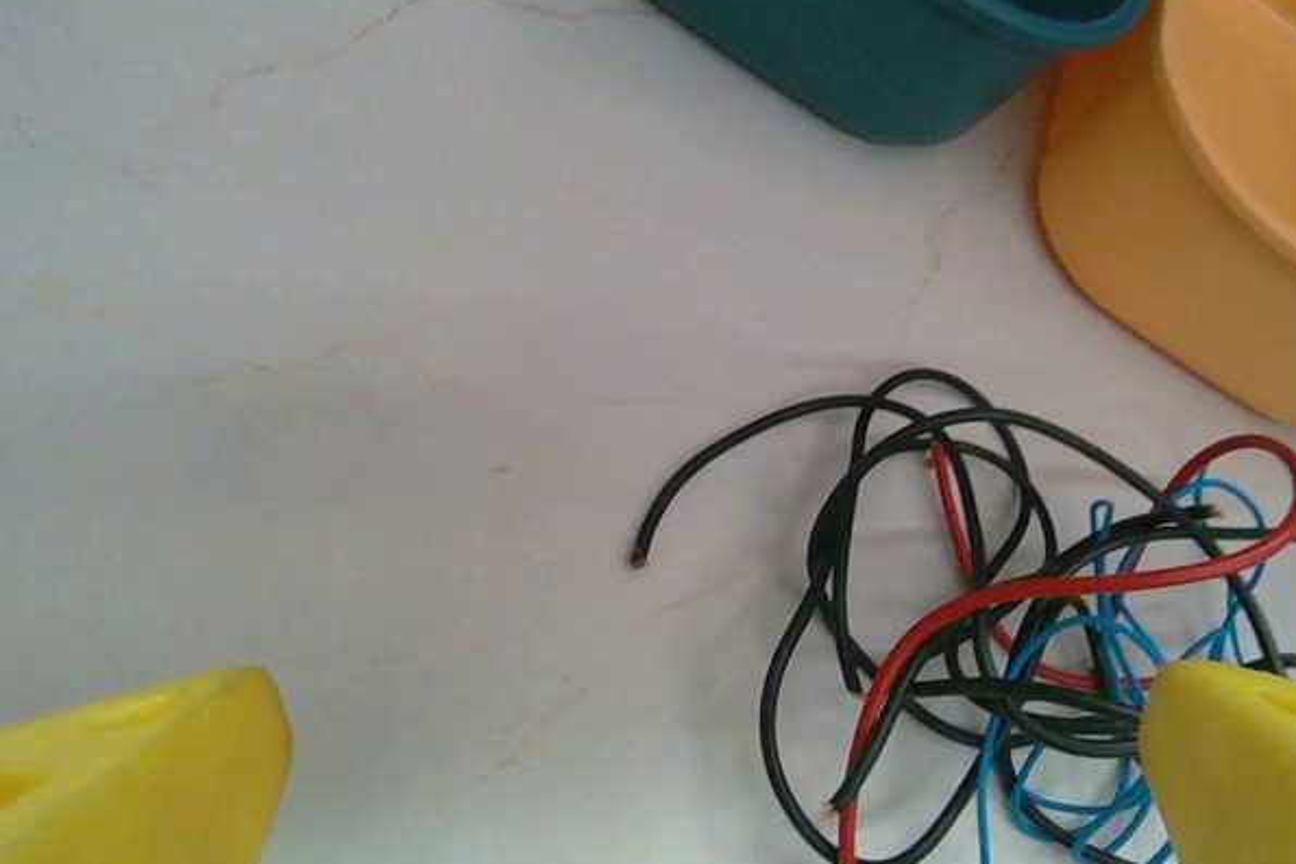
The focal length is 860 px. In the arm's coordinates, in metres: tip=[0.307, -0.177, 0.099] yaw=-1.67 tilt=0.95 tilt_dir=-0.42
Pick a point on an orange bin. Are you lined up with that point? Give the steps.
Orange bin: at (1242, 196)
Going straight down, the gripper lands at: (535, 744)
Offset right in the picture ~ 0.150 m
Offset up in the picture ~ 0.122 m
Picture right, in the arm's axes = (cos(yaw), sin(yaw)) = (cos(-1.67), sin(-1.67)) = (-0.099, -0.995)
Picture up, in the arm's axes = (-sin(yaw), cos(yaw)) = (0.995, -0.099)
Move = offset right * picture right + offset up * picture up = 0.150 * (-0.099, -0.995) + 0.122 * (0.995, -0.099) = (0.107, -0.161) m
Target = tip + move = (0.307, -0.177) + (0.107, -0.161) = (0.414, -0.338) m
Length of the move = sqrt(0.107**2 + (-0.161)**2) = 0.193 m
Lined up (within 0.02 m)? 0.193 >= 0.02, so no
